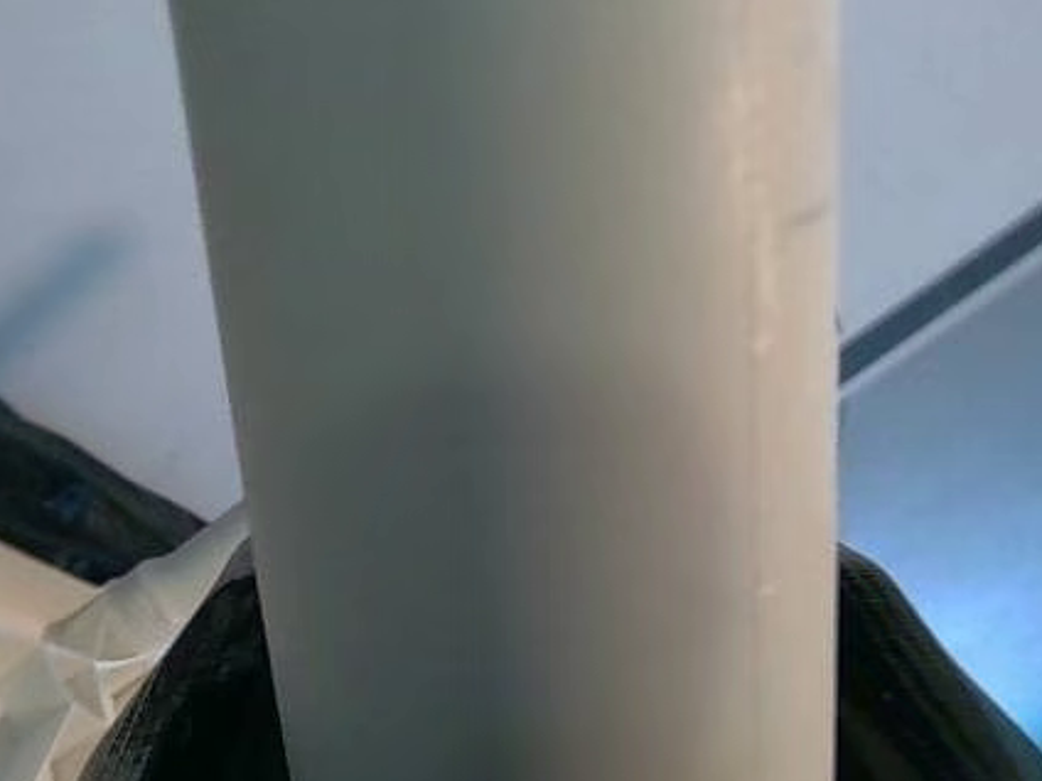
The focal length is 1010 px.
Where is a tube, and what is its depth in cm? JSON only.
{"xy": [512, 151], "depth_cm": 5.2}
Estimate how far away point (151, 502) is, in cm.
72.3
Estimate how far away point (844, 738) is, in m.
0.06
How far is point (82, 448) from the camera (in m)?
0.70
